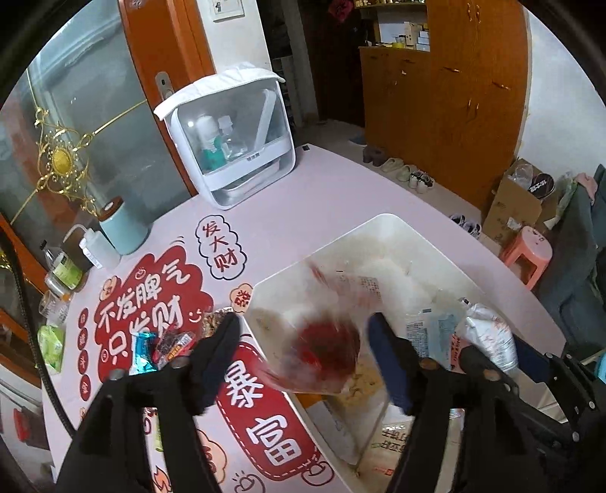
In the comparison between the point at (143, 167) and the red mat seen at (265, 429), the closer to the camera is the red mat seen at (265, 429).
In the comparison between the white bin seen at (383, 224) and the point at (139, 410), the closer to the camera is the point at (139, 410).
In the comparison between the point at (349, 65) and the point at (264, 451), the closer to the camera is the point at (264, 451).
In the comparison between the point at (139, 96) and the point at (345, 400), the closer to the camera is the point at (345, 400).
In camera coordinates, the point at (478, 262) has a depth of 0.327m.
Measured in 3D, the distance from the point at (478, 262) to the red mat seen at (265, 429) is 0.426m.
